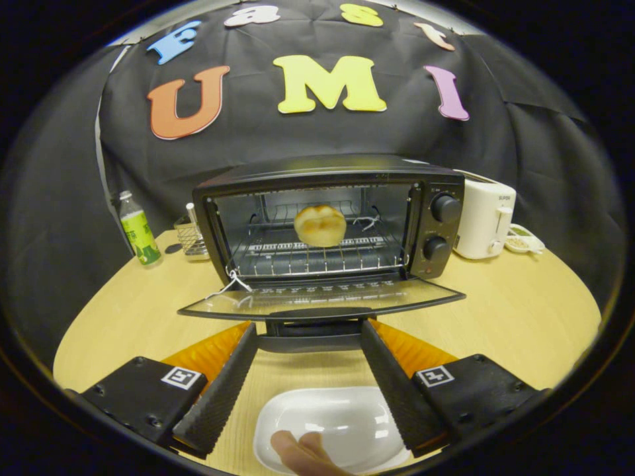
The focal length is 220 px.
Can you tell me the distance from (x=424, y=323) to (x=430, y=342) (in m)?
0.03

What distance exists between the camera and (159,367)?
5.6 cm

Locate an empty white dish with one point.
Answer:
[337,424]

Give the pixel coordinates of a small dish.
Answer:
(522, 243)

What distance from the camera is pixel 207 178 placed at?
56.4 cm

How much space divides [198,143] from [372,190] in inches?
20.63

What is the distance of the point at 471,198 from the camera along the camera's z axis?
29.2 cm

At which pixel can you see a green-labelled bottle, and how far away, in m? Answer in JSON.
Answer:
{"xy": [138, 227], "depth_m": 0.340}

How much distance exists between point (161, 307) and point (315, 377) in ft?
0.90

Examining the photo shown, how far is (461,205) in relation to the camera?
0.739 ft

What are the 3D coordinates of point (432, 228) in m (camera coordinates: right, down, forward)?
(0.140, -0.015, 0.237)

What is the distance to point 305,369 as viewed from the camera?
0.595 ft

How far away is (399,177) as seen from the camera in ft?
0.70

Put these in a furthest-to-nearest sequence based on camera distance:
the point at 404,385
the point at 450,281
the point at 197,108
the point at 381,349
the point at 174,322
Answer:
the point at 197,108 → the point at 450,281 → the point at 174,322 → the point at 381,349 → the point at 404,385

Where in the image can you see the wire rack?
(317, 254)

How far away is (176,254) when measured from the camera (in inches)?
17.51

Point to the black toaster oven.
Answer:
[331,218]

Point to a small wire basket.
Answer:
(191,239)

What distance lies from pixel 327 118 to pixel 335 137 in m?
0.07

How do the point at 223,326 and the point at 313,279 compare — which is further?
the point at 313,279

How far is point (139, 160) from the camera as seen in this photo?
498 millimetres

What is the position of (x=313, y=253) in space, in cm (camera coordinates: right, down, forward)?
(-0.7, 2.8, 34.0)
